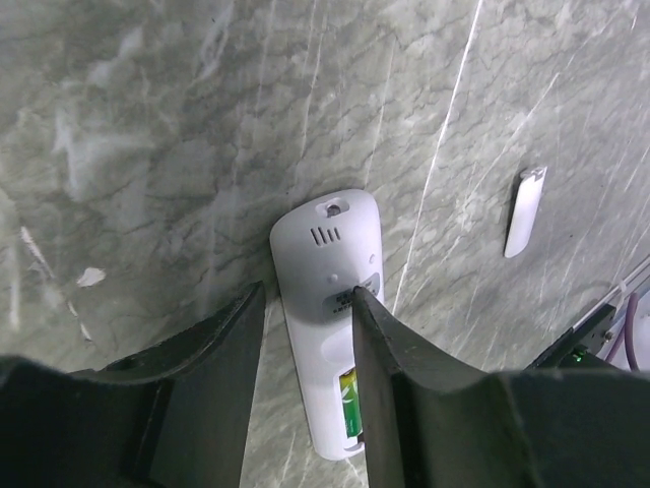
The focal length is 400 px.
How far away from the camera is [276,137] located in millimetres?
134

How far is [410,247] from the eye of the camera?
0.650ft

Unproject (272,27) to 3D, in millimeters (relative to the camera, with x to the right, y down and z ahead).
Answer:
(-15, -66, 119)

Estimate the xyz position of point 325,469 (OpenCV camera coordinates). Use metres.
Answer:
(0.001, 0.130, 0.231)

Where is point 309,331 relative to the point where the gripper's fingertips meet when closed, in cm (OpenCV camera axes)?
(0.0, 1.6, 1.0)

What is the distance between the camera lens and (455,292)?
24.1cm

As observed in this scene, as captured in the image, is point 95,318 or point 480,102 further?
point 480,102

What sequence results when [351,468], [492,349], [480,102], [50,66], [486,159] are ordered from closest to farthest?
[50,66], [480,102], [486,159], [351,468], [492,349]

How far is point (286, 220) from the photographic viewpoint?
14.3 cm

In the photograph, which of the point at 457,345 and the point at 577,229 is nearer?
the point at 457,345

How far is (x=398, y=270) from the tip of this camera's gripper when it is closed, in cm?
6.7

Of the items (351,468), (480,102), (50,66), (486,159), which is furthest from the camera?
(351,468)

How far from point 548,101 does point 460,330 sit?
149 millimetres

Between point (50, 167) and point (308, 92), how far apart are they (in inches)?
3.12

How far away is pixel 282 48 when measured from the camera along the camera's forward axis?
0.404 feet

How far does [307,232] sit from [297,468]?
0.476 ft

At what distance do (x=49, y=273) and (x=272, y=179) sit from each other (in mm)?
72

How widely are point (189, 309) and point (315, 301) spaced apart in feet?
0.15

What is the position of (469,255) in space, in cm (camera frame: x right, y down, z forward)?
(8.6, 0.5, 23.5)

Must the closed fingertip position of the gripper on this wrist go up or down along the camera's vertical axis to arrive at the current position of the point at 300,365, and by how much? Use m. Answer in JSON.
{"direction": "down", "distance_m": 0.034}

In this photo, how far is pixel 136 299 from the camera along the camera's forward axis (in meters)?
0.13

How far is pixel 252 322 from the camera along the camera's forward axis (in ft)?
0.40

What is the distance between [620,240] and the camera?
1.297ft

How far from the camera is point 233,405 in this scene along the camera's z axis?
0.320 ft

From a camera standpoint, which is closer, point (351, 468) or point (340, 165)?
point (340, 165)

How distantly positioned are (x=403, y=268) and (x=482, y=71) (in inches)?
3.91

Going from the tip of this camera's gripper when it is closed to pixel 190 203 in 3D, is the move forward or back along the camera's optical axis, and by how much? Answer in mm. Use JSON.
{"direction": "back", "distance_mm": 25}
